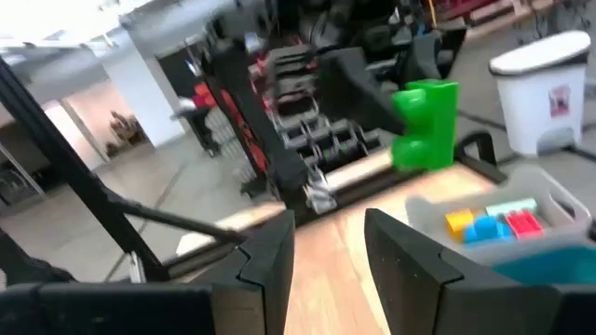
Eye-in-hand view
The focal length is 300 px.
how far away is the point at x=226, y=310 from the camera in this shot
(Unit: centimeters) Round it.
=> In camera coordinates, the point at x=226, y=310 has a depth of 4 centimeters.
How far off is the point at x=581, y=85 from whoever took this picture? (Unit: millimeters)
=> The camera is separated from the point at x=581, y=85 by 1666 millimeters.
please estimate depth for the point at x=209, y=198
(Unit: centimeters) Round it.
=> Along the camera's viewing axis, the point at x=209, y=198 is 329 centimeters out.
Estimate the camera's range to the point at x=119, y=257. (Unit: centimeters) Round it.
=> Relative to the camera, the point at x=119, y=257 sits at a depth of 273 centimeters.
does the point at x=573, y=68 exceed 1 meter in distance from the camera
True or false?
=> true
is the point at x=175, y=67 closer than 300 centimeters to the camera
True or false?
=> false
